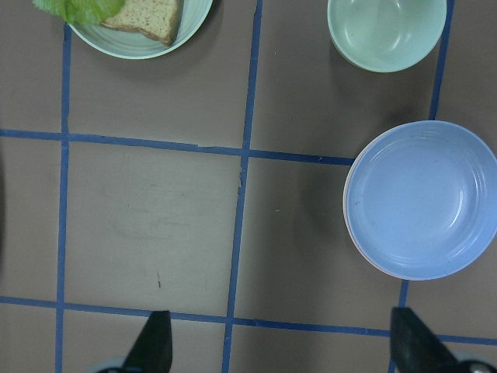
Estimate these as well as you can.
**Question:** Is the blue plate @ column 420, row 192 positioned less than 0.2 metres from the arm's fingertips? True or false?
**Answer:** false

